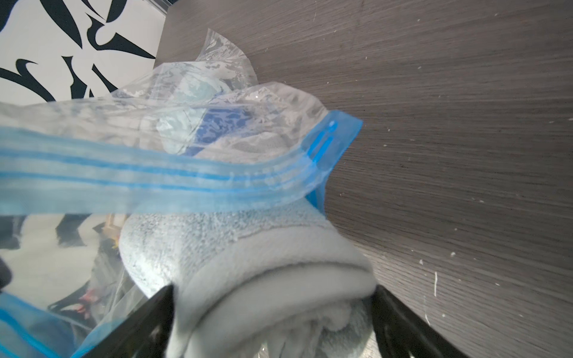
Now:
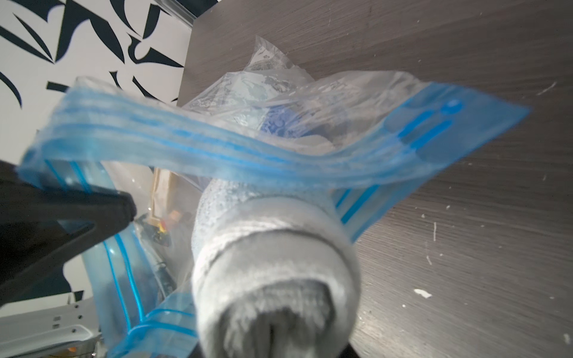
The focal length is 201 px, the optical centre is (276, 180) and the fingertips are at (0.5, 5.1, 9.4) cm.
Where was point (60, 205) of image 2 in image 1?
out of view
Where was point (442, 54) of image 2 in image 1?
[447, 62]
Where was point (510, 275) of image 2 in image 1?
[535, 355]
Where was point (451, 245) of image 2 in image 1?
[456, 305]
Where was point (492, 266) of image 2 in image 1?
[511, 340]
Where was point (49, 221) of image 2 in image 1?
out of view
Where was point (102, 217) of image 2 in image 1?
out of view
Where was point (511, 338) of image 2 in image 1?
out of view
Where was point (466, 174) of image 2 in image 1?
[476, 215]
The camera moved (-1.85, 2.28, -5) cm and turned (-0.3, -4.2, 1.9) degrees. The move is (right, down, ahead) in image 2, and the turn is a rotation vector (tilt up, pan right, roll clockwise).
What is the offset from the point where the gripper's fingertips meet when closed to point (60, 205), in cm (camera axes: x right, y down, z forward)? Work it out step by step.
In image 1: out of view, so can't triangulate
Depth ≈ 8.9 cm
Right of the camera = (x - centre x) × depth / focal length = (60 - 276) × 8.9 / 201 = -9.6 cm
Down from the camera = (y - centre y) × depth / focal length = (205 - 180) × 8.9 / 201 = 1.1 cm
From the fingertips = (right, down, depth) - fingertips = (-9.6, 1.1, 8.9) - (0.5, 5.1, 9.4) = (-10.1, -4.0, -0.5) cm
Between the fingers? no
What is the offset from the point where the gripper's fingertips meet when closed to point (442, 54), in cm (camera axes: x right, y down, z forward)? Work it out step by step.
In image 1: (447, 62)
Lens distortion: small
With the camera's turn undone = (447, 62) rotated by (0.3, 4.2, -1.9) degrees = (470, 46)
Disparity in x = 470 - 442 = 28 px
Pixels from centre = 470 - 276 = 194 px
Depth = (focal length × move right - pixels from centre × move ahead) / disparity = (201 × (-1.85) - 194 × (-5)) / 28 = (-371.85 - (-970)) / 28 = 598.15 / 28 = 21.4 cm
Right of the camera ≈ 17.9 cm
Down from the camera ≈ -12.6 cm
From the fingertips = (right, down, depth) - fingertips = (17.9, -12.6, 21.4) - (0.5, 5.1, 9.4) = (17.4, -17.7, 12.0) cm
Between the fingers? no
